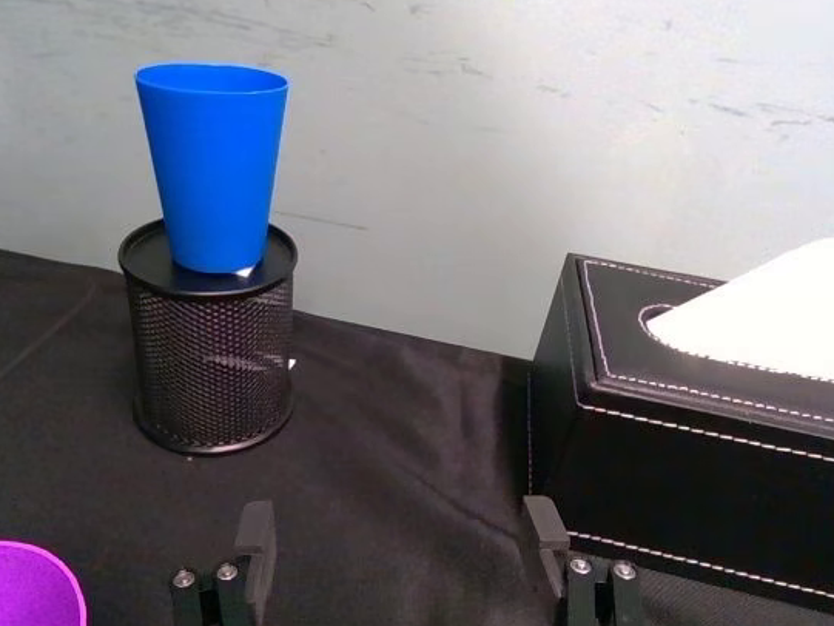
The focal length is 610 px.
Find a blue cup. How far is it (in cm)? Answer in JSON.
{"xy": [211, 117], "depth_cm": 22.7}
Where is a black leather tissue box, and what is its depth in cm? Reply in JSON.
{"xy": [688, 464], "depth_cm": 24.1}
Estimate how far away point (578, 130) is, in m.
0.57
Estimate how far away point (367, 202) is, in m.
0.66
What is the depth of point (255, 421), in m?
0.31
